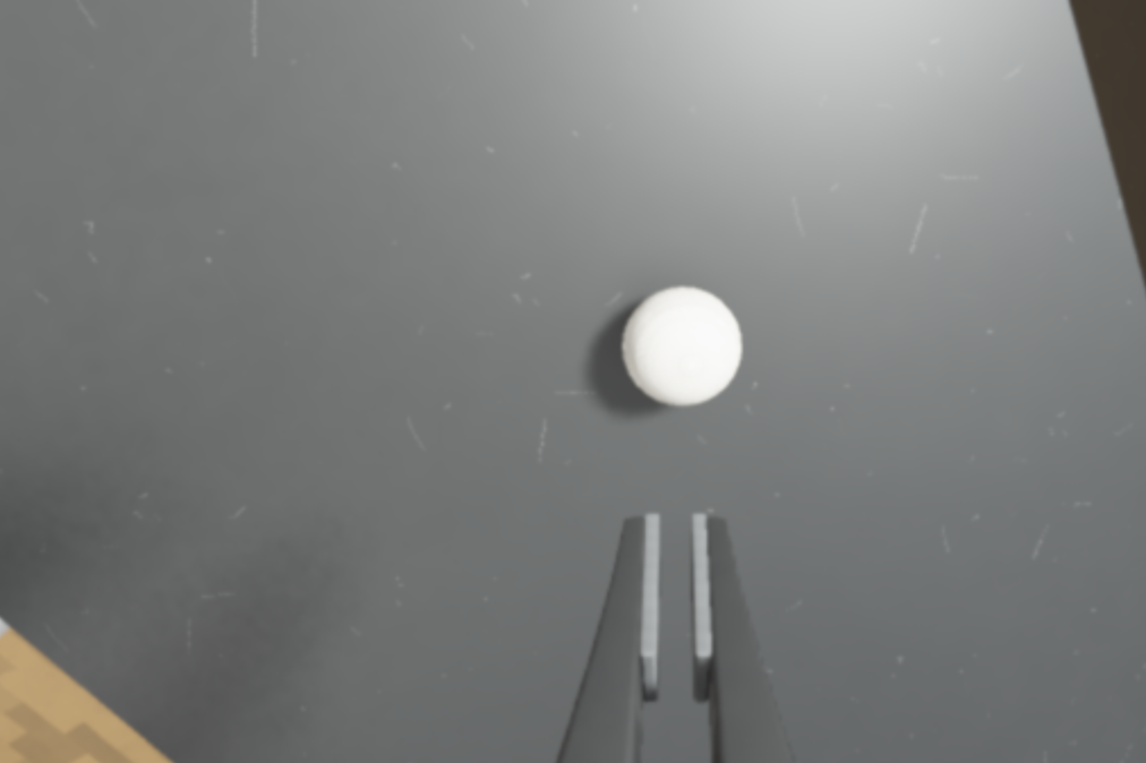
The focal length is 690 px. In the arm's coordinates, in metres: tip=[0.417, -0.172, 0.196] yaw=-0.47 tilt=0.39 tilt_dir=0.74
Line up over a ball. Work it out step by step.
Ball: at (682, 347)
Spot straight below the gripper: (605, 268)
Error right in the picture ≈ 0.030 m
Error up in the picture ≈ -0.025 m
Picture right, in the arm's axes = (cos(yaw), sin(yaw)) = (cos(-0.47), sin(-0.47)) = (0.892, -0.453)
Picture up, in the arm's axes = (-sin(yaw), cos(yaw)) = (0.453, 0.892)
Move = error right × picture right + error up × picture up = 0.030 × (0.892, -0.453) + (-0.025) × (0.453, 0.892) = (0.015, -0.036) m
Goal = tip + move = (0.417, -0.172) + (0.015, -0.036) = (0.432, -0.208) m
Length of the move = √(0.015² + (-0.036)²) = 0.039 m
Already lined up (within 0.02 m)? 0.039 ≥ 0.02, so no
